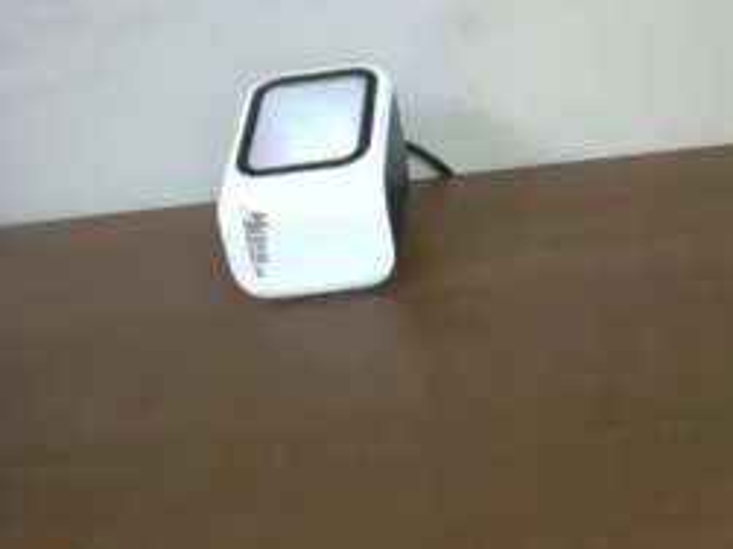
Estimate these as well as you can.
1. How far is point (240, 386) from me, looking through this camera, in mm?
Its depth is about 474 mm.
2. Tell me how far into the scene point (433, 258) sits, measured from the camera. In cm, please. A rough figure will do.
The camera is 54 cm from point (433, 258).
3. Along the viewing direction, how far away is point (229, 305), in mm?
Maybe 550 mm.
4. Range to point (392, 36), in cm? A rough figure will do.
About 61 cm.
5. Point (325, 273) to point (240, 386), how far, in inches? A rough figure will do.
I get 3 in.
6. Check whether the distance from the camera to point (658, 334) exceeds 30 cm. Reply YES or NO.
YES
